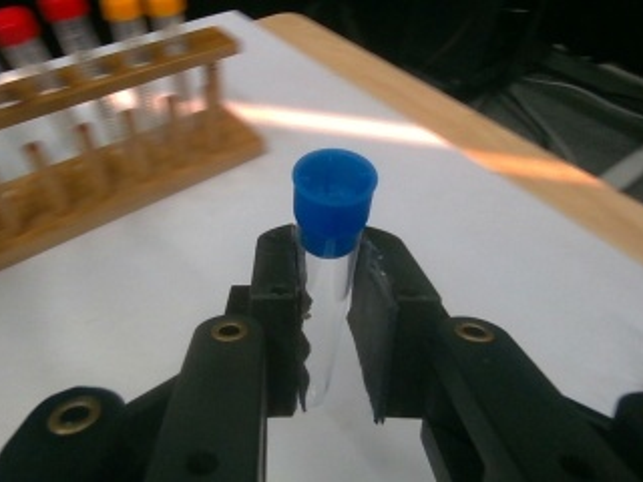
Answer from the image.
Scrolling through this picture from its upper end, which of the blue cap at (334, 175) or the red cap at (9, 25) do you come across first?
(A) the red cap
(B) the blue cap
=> A
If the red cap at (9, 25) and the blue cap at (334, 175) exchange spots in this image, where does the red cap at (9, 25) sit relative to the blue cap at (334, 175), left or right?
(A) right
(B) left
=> A
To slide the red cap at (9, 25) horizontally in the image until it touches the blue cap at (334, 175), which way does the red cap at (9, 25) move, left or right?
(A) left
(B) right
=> B
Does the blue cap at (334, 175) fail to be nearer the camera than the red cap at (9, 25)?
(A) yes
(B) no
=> B
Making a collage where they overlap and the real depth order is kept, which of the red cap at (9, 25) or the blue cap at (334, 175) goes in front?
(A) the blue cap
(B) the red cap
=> A
